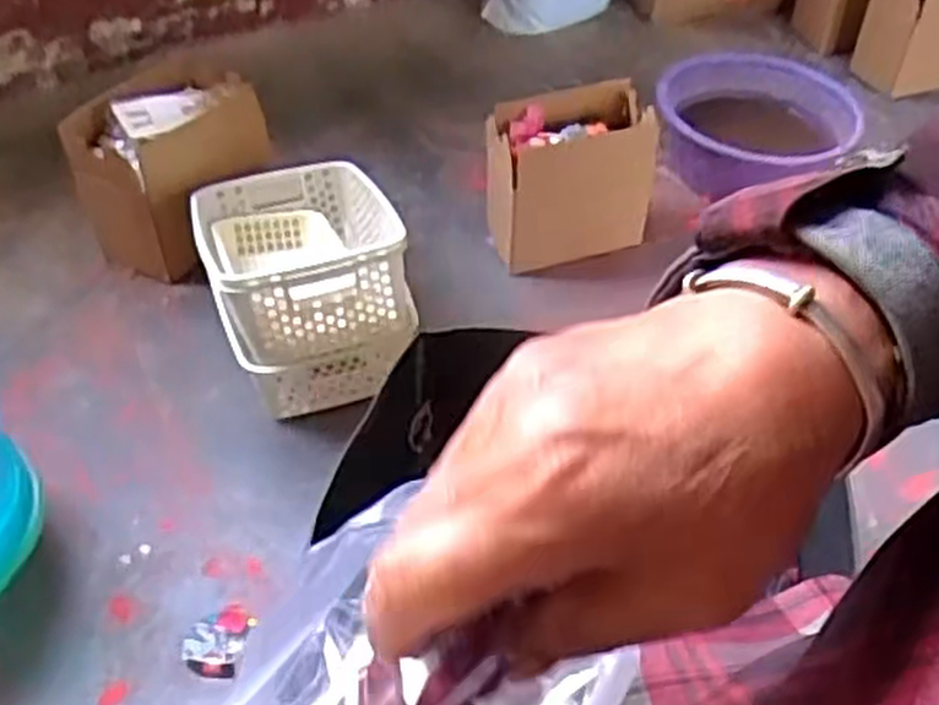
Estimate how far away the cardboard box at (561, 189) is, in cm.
121.7
